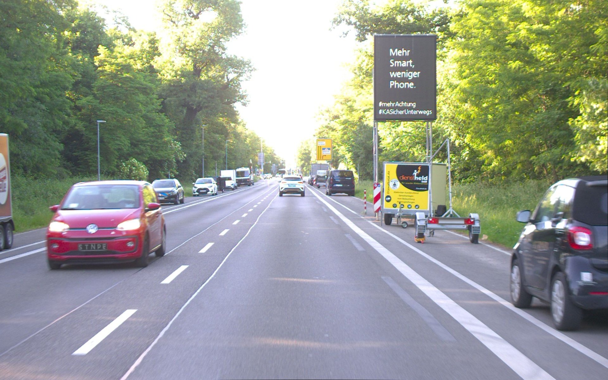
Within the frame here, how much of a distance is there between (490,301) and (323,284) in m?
2.66

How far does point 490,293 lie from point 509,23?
28526mm

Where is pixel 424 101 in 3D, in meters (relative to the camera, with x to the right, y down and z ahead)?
(4.43, -3.04, 39.24)

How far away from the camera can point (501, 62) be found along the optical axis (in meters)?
41.7

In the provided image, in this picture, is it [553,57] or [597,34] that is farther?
[553,57]

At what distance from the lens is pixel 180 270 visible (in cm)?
1707

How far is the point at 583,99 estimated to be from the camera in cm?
3491

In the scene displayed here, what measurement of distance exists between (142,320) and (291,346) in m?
2.27

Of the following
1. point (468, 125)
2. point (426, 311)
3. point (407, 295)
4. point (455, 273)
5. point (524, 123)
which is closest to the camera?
point (426, 311)

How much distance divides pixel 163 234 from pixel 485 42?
28.8 meters

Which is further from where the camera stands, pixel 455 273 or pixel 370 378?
pixel 455 273

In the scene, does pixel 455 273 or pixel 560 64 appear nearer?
pixel 455 273

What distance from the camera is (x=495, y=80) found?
1725 inches

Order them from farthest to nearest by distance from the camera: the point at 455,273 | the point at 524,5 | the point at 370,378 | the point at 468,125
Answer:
the point at 468,125 → the point at 524,5 → the point at 455,273 → the point at 370,378

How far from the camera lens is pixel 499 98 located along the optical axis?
148ft

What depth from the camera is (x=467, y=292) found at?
47.2 ft

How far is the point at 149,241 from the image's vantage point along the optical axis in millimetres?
18153

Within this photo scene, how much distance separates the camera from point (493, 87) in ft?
135

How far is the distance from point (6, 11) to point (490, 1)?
22157 millimetres

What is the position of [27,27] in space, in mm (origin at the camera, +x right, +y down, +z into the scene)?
(-14020, -8045, 55353)

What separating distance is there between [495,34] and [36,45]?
90.3ft

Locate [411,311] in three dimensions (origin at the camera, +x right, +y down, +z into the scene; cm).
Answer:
(123, 140, 1218)

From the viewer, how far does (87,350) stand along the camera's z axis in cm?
933
